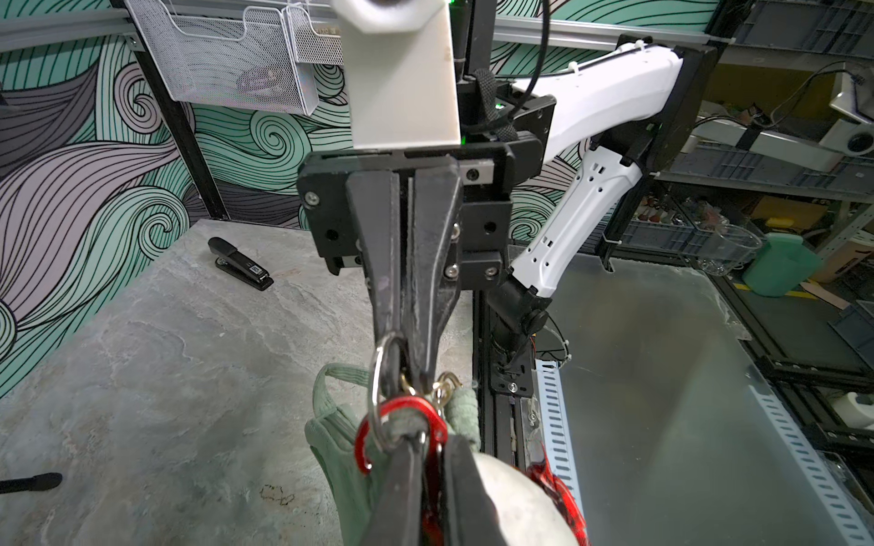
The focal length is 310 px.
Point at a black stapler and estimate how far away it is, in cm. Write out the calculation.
Pixel: (241, 265)
Edges: (207, 243), (268, 288)
Apparent size = √((268 − 207)² + (288 − 243)²) = 76 px
True size ≈ 16.1 cm
Depth = focal length × true size ÷ apparent size = 310 × 16.1 ÷ 76 = 65.7 cm
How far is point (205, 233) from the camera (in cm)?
74.9
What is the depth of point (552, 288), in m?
0.45
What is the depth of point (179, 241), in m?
0.72
